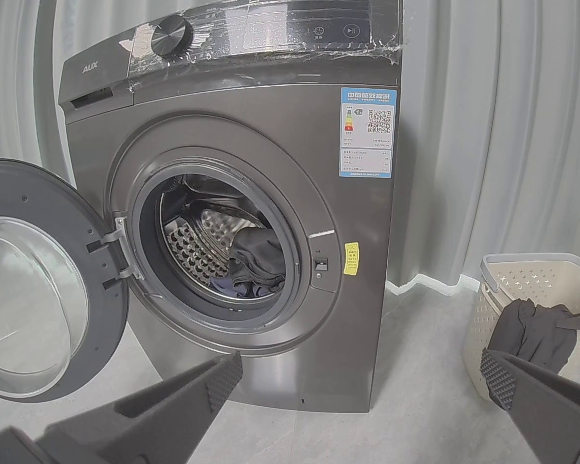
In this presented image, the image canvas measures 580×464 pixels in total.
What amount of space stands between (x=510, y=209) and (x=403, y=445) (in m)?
0.89

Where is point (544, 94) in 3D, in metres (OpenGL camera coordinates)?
(0.924, 0.538, -0.570)

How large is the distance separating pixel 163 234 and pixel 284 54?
0.43 meters

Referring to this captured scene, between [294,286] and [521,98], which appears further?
[521,98]

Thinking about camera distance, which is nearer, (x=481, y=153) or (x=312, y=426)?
(x=312, y=426)

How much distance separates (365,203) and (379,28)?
0.710 feet

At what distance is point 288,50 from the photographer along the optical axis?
0.853ft

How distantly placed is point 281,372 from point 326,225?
1.177 ft

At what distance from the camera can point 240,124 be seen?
0.33m

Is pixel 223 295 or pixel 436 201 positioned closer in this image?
pixel 223 295

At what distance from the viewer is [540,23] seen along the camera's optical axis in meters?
0.43

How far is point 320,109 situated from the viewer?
0.946 feet

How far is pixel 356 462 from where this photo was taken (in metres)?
0.45

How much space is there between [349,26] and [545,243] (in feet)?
4.18

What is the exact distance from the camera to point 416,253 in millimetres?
953

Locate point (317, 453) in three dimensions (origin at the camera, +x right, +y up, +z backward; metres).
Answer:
(0.034, -0.519, -0.485)

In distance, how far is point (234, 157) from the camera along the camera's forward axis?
354mm

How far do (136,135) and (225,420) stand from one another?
673 millimetres

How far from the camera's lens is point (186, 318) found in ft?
1.72

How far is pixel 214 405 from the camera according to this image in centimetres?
8.7

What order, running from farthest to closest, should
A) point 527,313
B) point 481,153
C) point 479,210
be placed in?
point 479,210, point 481,153, point 527,313

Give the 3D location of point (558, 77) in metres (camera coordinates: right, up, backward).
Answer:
(0.949, 0.596, -0.506)

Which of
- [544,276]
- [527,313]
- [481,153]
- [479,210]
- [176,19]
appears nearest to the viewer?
[176,19]
